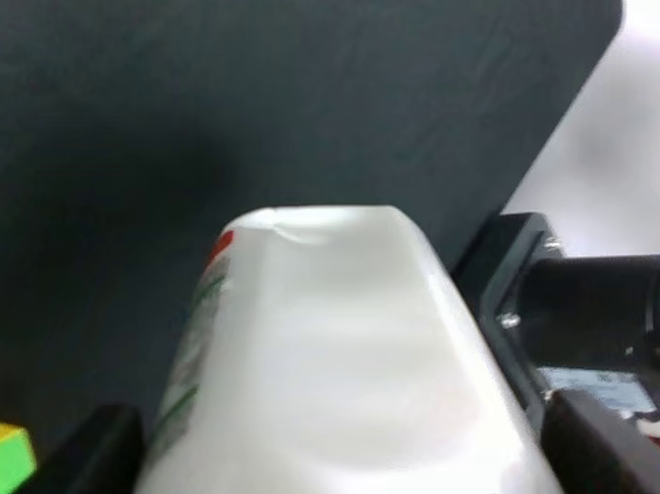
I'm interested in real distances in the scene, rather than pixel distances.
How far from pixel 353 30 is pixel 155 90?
151 millimetres

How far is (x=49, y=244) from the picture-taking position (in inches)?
13.15

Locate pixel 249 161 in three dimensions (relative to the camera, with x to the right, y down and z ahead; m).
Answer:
(-0.041, -0.043, 0.419)

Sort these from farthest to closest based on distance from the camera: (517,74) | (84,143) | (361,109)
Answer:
(517,74)
(361,109)
(84,143)

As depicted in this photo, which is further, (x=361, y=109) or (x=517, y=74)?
(x=517, y=74)

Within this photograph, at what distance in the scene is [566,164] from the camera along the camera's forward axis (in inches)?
32.88

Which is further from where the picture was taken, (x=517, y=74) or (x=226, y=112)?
(x=517, y=74)

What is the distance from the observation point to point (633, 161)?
78.7 centimetres

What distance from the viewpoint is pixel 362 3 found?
48.7 centimetres

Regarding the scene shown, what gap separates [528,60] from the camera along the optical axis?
63.3 centimetres

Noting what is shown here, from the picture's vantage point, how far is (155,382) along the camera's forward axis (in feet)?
1.238

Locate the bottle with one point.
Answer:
[328,335]

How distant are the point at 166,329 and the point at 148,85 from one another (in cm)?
11.2

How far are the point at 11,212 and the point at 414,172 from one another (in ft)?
0.902

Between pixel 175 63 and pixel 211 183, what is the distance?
5.8cm

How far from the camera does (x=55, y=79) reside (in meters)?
0.337

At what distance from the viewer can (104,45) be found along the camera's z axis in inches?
13.94

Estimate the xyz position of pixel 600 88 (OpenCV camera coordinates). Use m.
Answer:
(0.245, -0.144, 0.767)
